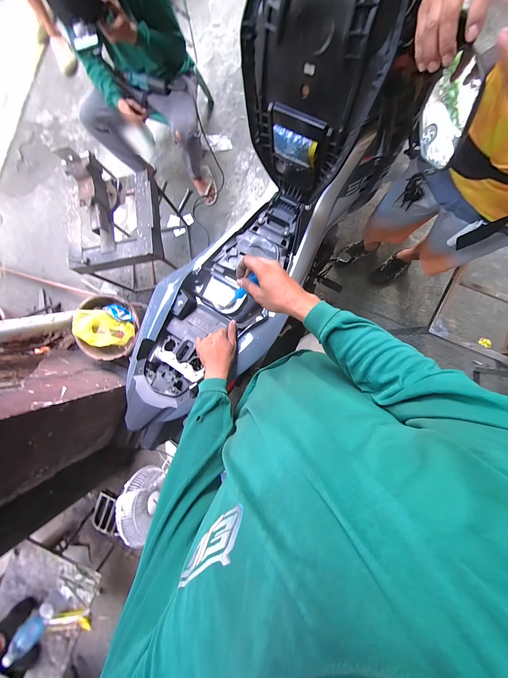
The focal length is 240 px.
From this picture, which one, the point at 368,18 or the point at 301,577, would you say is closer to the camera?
the point at 301,577

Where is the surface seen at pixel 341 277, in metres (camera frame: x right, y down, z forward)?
(0.512, -0.361, 1.432)

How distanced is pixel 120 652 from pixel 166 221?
1.78 meters

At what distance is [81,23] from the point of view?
2.555ft

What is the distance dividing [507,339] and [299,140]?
1484mm

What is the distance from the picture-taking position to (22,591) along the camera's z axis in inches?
47.28

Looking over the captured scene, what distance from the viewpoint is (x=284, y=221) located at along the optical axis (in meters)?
0.77

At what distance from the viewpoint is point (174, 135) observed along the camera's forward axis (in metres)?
1.12

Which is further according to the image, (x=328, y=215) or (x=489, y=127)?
(x=328, y=215)

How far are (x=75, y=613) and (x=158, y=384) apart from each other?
1456mm

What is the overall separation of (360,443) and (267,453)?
0.372ft

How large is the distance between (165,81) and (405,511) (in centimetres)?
170.5

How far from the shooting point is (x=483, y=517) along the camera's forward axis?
0.458 feet

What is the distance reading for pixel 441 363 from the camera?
1337mm

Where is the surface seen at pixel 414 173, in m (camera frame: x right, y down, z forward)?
(0.478, -0.492, 0.726)

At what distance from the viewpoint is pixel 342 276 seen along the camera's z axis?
1.43 m

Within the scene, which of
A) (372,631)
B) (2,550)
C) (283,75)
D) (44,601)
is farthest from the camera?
(44,601)

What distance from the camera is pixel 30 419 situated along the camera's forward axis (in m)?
0.87

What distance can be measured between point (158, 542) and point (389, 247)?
160.5 cm

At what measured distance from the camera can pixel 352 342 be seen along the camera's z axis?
38.5 cm

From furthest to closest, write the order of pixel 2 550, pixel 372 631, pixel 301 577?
1. pixel 2 550
2. pixel 301 577
3. pixel 372 631

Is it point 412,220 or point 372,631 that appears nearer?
point 372,631

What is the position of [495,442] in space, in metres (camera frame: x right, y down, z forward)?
(0.181, 0.078, 0.183)
